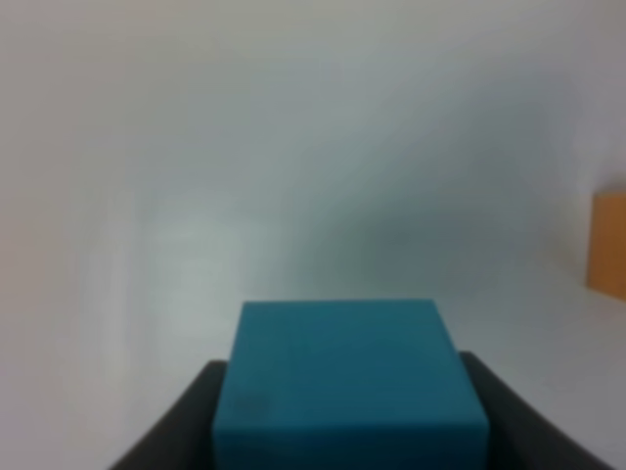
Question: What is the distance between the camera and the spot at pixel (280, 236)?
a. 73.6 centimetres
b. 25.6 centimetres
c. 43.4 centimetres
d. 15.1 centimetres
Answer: b. 25.6 centimetres

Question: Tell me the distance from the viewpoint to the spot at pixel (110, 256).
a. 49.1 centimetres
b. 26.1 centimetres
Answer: b. 26.1 centimetres

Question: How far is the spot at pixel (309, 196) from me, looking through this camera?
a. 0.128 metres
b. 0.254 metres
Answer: b. 0.254 metres

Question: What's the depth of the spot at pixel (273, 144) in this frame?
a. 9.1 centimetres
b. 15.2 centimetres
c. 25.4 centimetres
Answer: c. 25.4 centimetres

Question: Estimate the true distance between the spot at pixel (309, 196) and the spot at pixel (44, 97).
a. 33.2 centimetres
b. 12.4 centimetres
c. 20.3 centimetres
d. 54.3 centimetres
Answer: b. 12.4 centimetres

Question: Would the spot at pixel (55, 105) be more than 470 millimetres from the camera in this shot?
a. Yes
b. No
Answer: b. No

